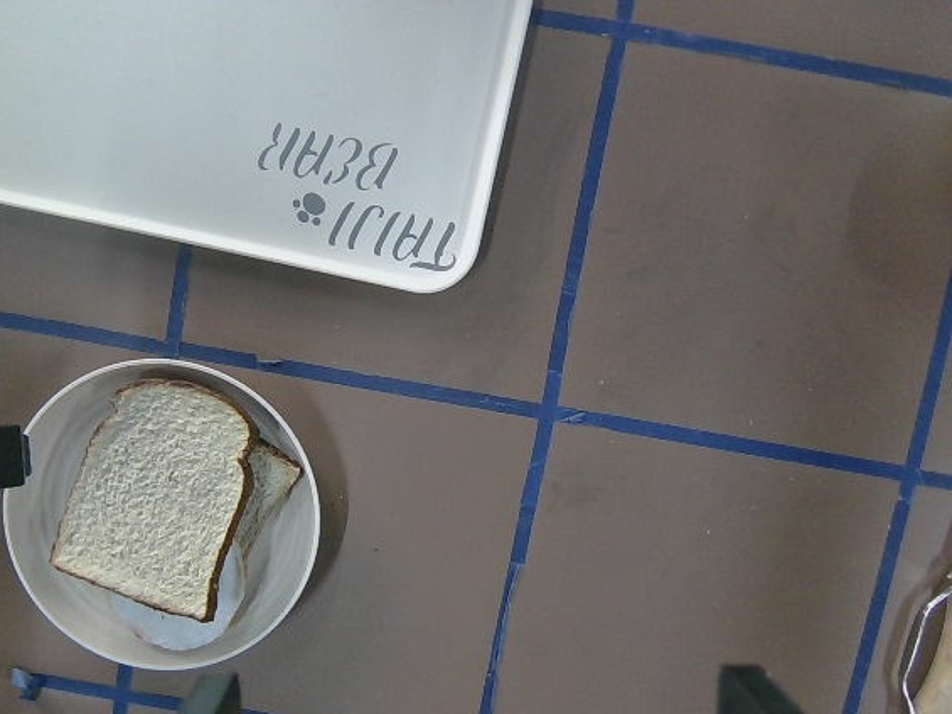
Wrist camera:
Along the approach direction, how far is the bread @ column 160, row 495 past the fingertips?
320 mm
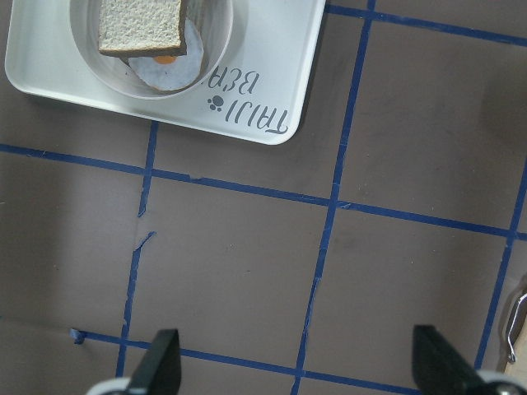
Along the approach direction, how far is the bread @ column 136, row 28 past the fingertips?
272 mm
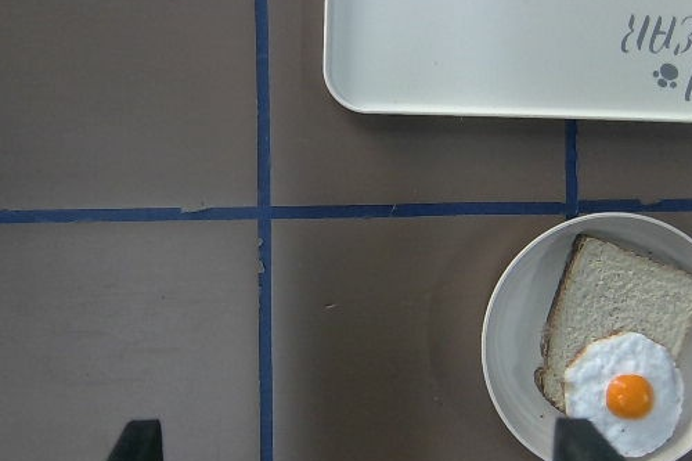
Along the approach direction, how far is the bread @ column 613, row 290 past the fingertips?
317 mm
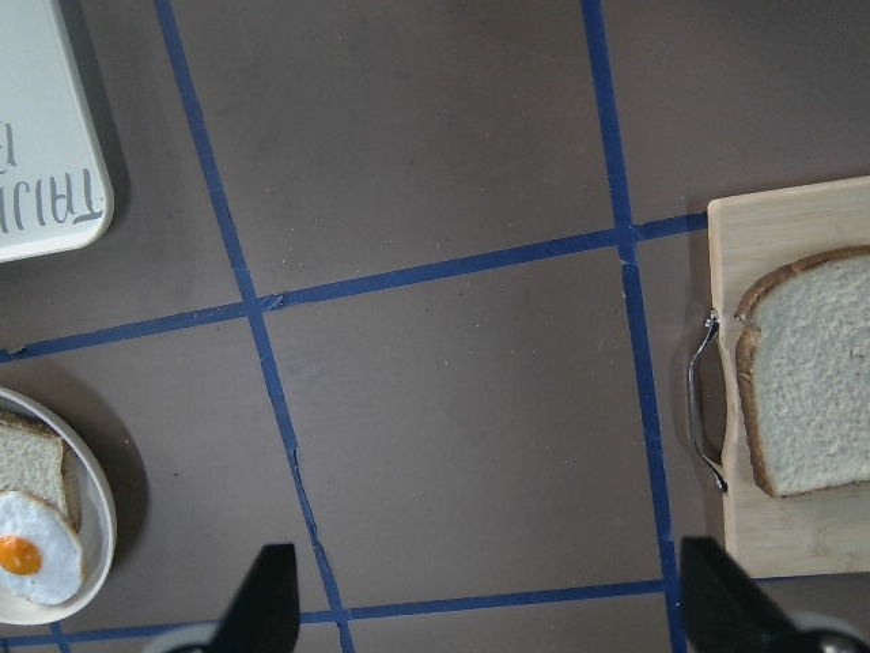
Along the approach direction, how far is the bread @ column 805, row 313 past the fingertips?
182 mm
